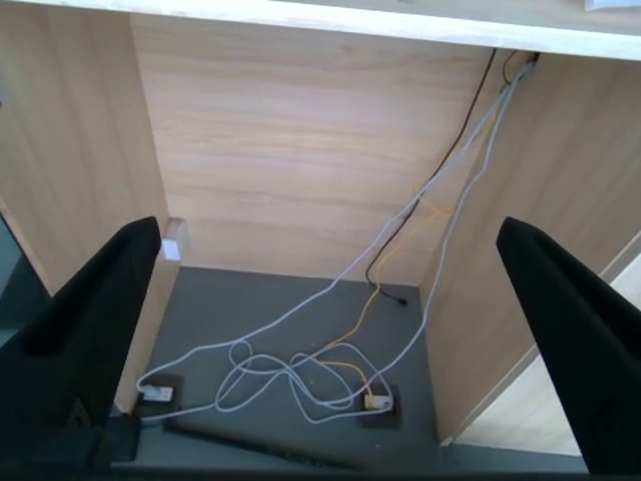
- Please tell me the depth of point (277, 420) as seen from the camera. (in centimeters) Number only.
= 109.0
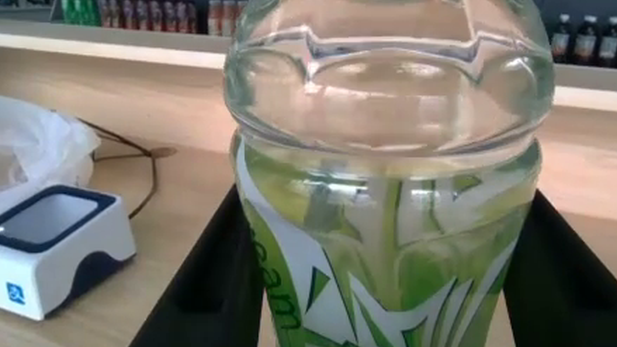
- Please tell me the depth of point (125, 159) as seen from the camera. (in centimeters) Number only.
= 73.8
